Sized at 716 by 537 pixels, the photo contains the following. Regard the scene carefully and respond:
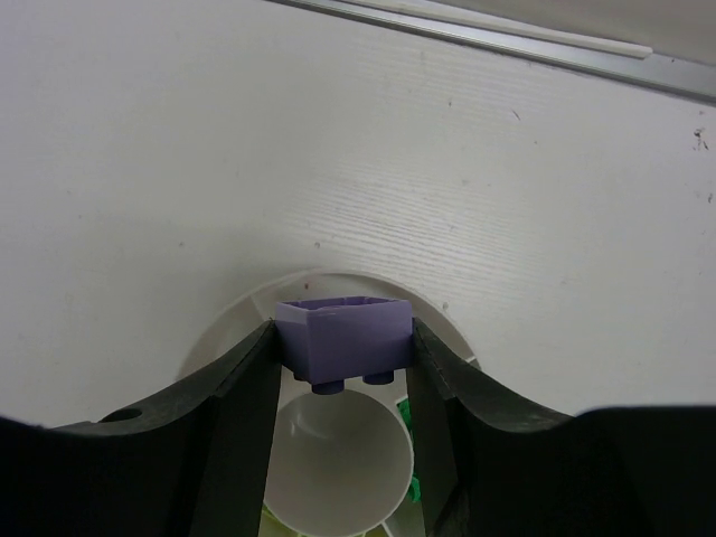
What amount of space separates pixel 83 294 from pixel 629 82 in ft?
1.29

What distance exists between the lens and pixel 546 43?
11.74 inches

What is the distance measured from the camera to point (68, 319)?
277 millimetres

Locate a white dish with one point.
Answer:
(337, 459)

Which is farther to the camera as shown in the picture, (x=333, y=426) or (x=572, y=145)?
(x=572, y=145)

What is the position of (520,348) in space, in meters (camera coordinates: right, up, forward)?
(0.109, -0.052, 0.298)

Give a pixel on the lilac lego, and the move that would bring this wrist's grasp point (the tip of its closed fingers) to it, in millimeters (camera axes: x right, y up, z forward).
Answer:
(341, 324), offset (0, 4, -25)

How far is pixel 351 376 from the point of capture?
124mm

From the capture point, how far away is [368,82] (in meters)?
0.29

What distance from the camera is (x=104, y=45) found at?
275 mm

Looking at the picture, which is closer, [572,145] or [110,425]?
[110,425]

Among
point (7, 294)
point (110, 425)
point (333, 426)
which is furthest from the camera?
point (7, 294)

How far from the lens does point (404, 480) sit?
0.18 metres

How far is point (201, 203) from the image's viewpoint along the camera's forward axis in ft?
0.92

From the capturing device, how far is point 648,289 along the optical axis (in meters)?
0.30

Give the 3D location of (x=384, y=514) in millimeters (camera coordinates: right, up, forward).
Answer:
(10, -98, 178)

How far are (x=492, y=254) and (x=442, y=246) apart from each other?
35 mm

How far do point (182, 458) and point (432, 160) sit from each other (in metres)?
0.26

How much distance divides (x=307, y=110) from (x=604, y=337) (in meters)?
0.25
